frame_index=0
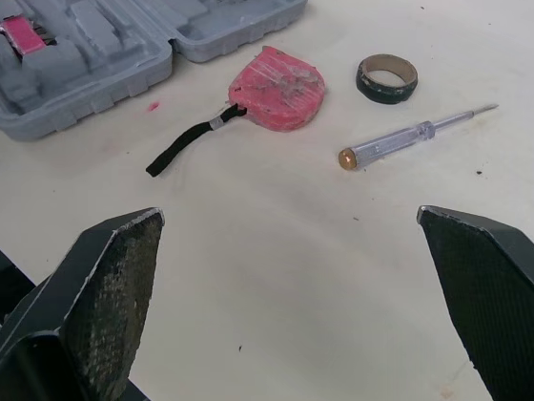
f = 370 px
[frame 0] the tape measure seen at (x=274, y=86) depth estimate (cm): 25.7
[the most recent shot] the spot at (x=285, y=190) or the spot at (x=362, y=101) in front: spot at (x=285, y=190)
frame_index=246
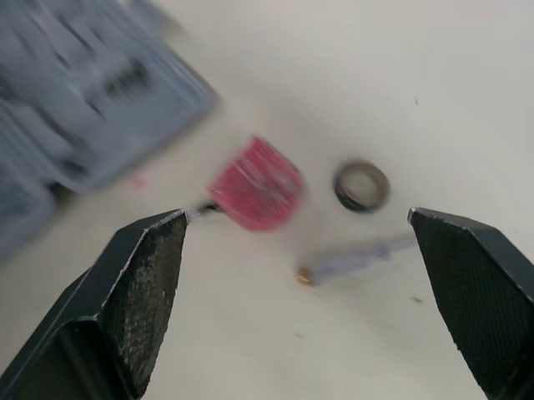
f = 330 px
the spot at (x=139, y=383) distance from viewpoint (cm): 6.6
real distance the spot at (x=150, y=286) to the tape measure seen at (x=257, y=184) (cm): 17.0
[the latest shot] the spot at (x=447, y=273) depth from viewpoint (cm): 8.1
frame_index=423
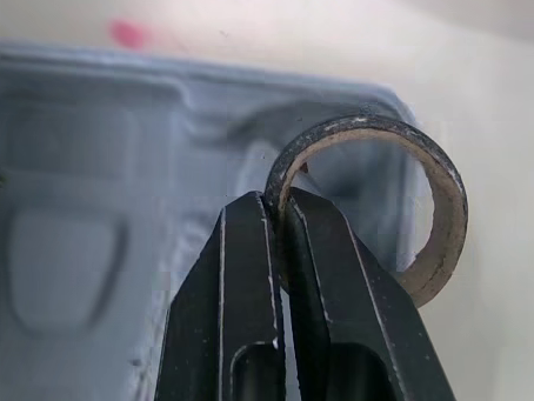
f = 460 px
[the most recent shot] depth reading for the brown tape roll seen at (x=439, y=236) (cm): 10.6
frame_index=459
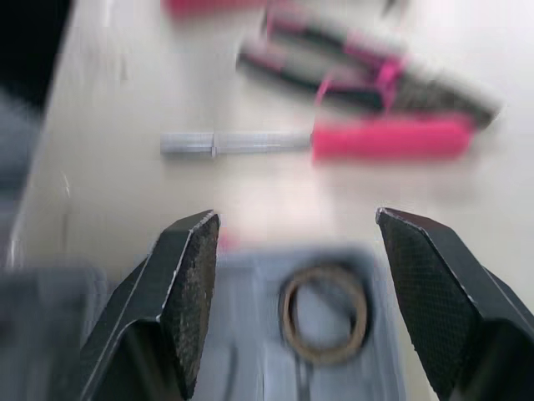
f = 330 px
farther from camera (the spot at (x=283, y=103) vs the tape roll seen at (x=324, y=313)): spot at (x=283, y=103)
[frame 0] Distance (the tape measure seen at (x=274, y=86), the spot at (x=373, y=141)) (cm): 7.6
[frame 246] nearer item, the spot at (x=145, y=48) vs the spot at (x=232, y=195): spot at (x=232, y=195)
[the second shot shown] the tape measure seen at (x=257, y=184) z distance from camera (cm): 23.7
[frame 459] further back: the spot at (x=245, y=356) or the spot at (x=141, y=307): spot at (x=245, y=356)
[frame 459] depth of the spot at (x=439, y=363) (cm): 6.8
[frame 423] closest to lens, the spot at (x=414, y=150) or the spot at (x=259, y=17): spot at (x=414, y=150)
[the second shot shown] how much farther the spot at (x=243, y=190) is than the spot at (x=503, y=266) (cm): 16.9
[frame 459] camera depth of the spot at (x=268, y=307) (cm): 15.4
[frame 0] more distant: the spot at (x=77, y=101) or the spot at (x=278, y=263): spot at (x=77, y=101)
